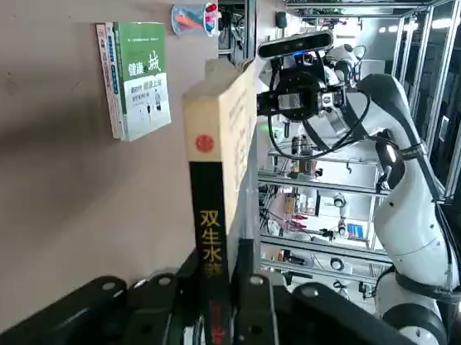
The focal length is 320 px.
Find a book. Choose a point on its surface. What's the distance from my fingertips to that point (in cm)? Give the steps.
Where the fingertips would meet: at (225, 255), depth ~ 15.6 cm
Book: at (100, 26), depth ~ 60.1 cm
Forward = object depth - fingertip depth = 60.1 - 15.6 = 44.5 cm
Right of the fingertips ~ -25.9 cm
Down from the fingertips ~ -28.5 cm
Straight-line distance = sqrt(forward**2 + right**2 + down**2) = sqrt(44.5**2 + (-25.9)**2 + (-28.5)**2) = 58.8 cm
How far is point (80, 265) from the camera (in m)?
0.621
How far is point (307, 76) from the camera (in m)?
0.483
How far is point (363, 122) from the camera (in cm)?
55.2
